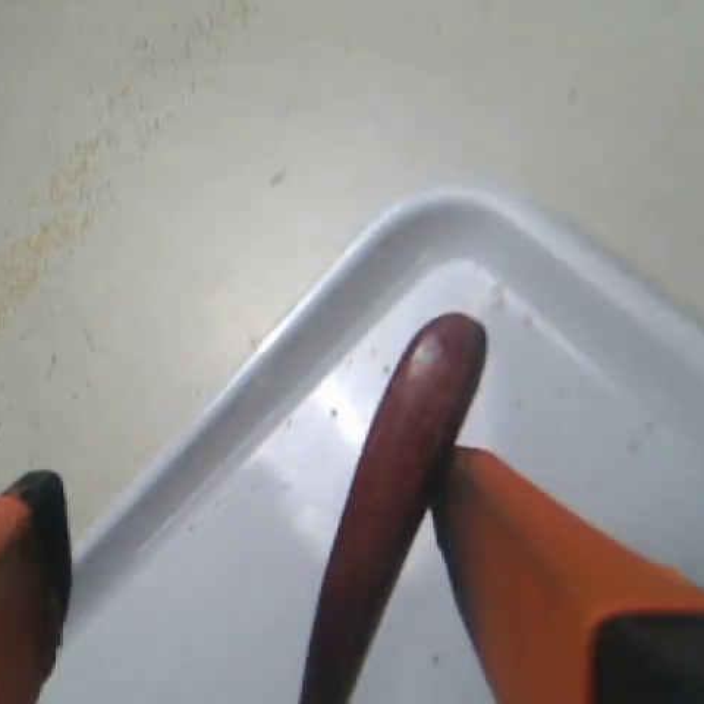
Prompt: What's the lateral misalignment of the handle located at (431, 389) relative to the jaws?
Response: Lining my fingers up with the handle located at (431, 389) takes a sideways move of 2.4 cm right.

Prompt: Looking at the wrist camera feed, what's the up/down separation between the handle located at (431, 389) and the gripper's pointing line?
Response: In the end effector frame, the vertical misalignment between the approach axis and the handle located at (431, 389) is 2.8 cm up.

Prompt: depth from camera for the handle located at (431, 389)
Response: Along the camera's viewing axis, the handle located at (431, 389) is 10.3 cm out.

